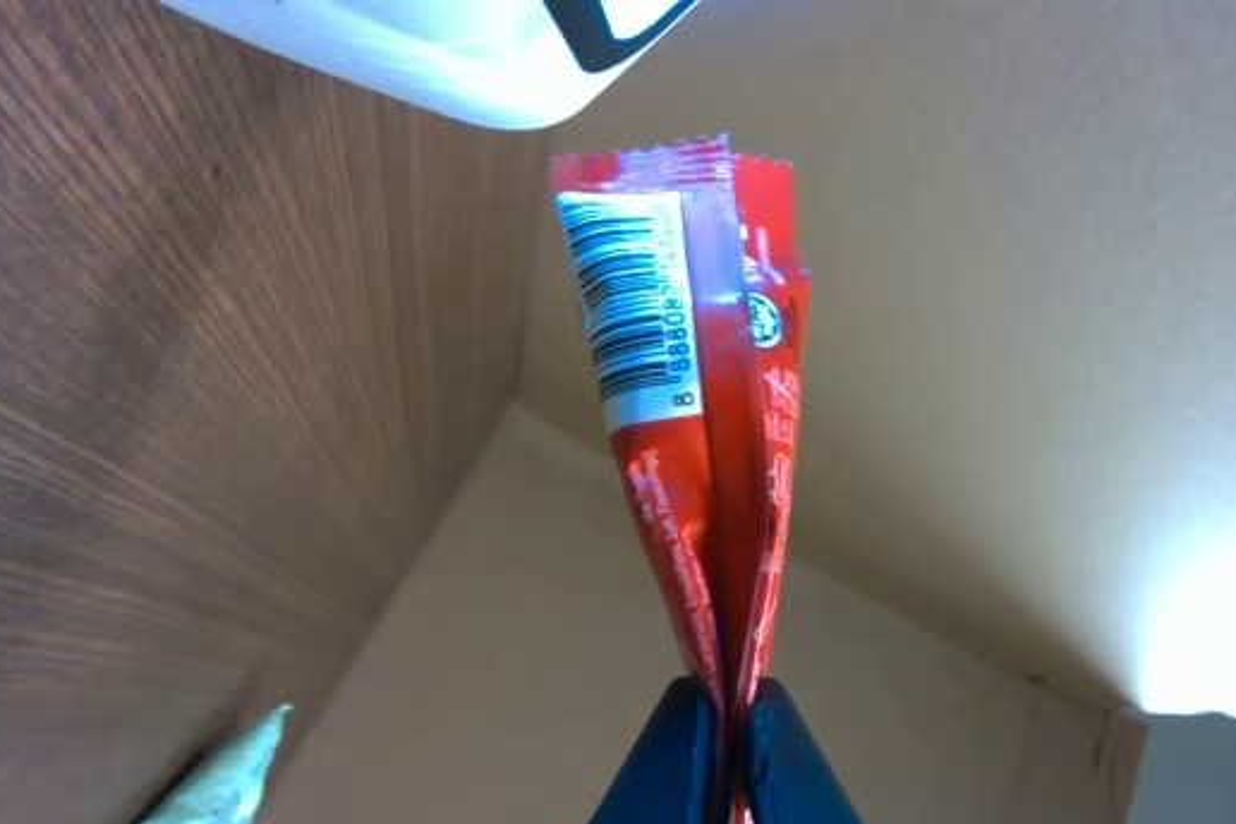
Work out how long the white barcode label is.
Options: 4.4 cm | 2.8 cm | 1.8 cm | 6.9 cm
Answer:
2.8 cm
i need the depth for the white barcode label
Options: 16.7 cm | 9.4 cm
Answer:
9.4 cm
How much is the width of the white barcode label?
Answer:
1.3 cm
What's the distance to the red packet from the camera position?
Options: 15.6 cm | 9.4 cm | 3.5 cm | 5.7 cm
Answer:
9.4 cm
